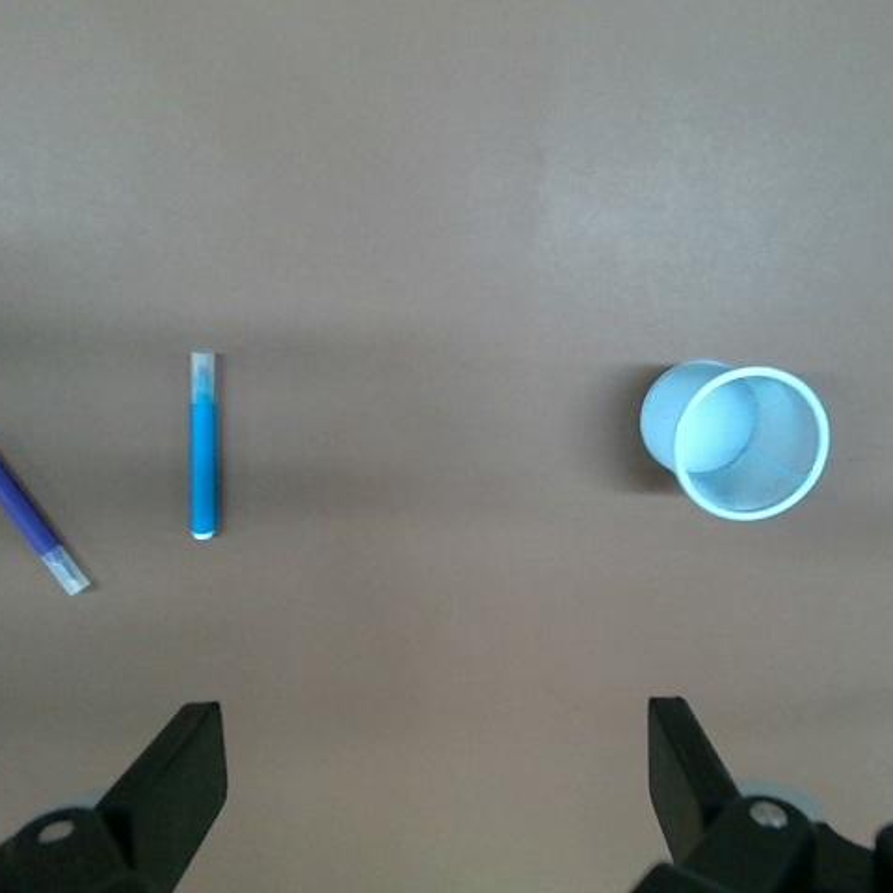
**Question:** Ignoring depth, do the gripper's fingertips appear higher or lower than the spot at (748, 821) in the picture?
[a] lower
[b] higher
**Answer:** b

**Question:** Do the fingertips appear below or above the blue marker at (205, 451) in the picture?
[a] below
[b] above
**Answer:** a

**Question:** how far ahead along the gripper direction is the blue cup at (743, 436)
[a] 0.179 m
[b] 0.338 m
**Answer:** b

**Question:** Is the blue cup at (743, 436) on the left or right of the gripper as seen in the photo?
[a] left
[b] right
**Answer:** b

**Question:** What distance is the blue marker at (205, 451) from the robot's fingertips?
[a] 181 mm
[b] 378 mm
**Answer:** b

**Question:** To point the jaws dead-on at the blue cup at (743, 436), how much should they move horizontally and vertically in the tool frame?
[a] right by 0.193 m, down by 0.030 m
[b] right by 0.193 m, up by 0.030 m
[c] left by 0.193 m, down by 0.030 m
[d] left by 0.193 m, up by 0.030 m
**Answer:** b

